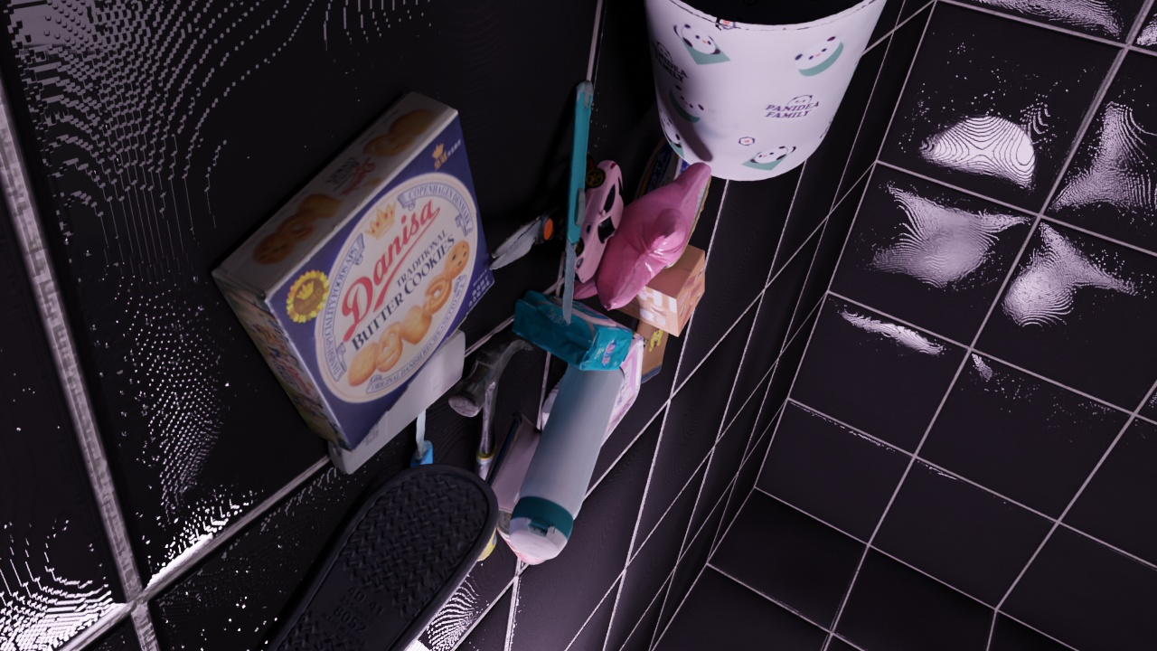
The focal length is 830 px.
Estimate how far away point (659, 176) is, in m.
0.924
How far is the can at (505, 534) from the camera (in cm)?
104.1
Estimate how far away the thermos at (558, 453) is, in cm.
87.7
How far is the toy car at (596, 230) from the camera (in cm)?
79.2
